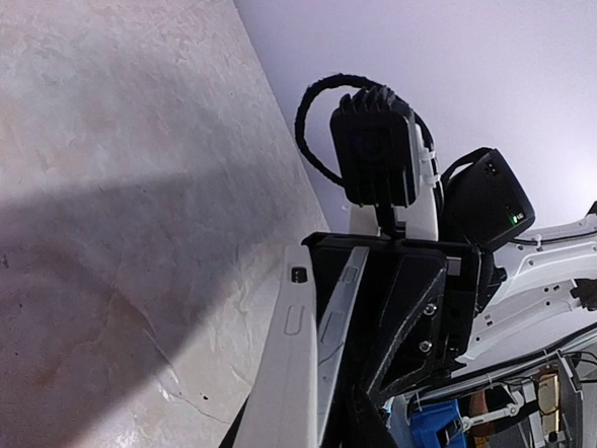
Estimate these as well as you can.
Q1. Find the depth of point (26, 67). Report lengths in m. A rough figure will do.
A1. 0.14

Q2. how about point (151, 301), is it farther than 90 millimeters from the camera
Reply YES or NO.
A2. YES

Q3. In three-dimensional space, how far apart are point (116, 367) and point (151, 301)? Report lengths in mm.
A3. 47

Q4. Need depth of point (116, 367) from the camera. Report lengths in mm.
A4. 142

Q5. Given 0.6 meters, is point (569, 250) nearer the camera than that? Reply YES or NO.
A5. YES

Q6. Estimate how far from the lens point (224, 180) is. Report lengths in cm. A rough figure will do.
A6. 32

